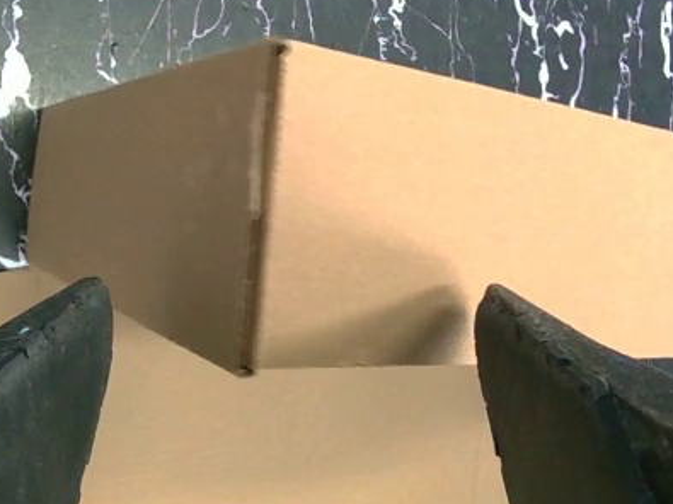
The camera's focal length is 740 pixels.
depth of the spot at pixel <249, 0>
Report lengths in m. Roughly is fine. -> Estimated at 0.32 m.
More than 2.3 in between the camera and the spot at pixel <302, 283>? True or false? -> True.
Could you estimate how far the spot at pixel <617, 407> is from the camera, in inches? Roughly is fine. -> Looks like 3 in.
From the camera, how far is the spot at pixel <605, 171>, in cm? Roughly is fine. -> It's roughly 18 cm from the lens.
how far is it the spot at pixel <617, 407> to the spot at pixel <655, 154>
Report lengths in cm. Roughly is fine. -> Best guess: 13 cm.
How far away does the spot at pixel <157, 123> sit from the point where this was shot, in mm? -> 175 mm from the camera.
